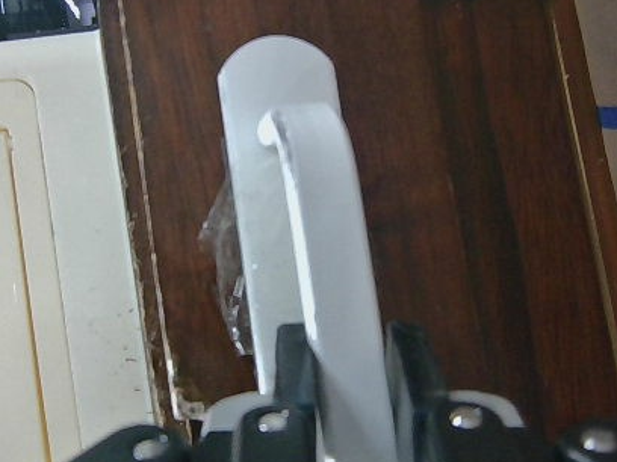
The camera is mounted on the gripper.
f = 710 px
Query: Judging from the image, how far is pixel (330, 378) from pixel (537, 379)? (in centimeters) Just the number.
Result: 18.2
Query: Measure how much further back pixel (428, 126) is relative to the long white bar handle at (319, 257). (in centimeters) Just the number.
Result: 4.4
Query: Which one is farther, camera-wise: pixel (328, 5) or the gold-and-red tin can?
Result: not in the image
